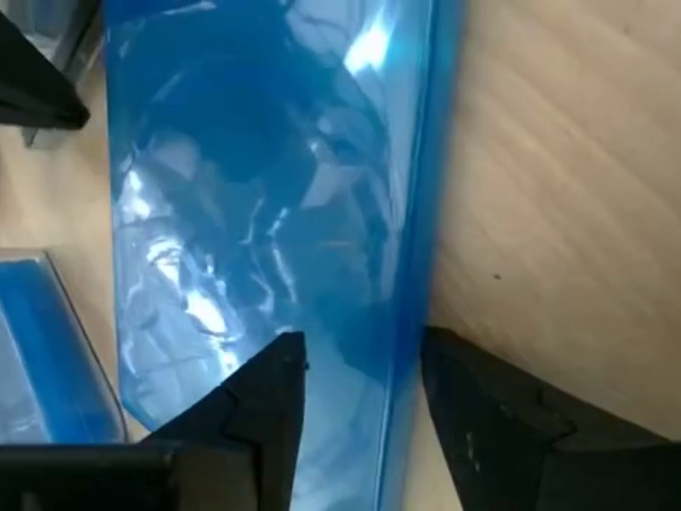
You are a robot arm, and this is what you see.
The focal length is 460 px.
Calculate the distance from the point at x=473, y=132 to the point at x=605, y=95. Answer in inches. It comes to 0.9 in.
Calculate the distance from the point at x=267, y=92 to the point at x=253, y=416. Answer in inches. It comes to 3.4 in.
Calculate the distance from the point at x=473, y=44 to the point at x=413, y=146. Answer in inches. It comes to 0.9 in.
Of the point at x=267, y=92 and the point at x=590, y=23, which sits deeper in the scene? the point at x=267, y=92
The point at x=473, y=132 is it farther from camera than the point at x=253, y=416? yes
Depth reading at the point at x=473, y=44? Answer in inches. It's about 3.4 in away.
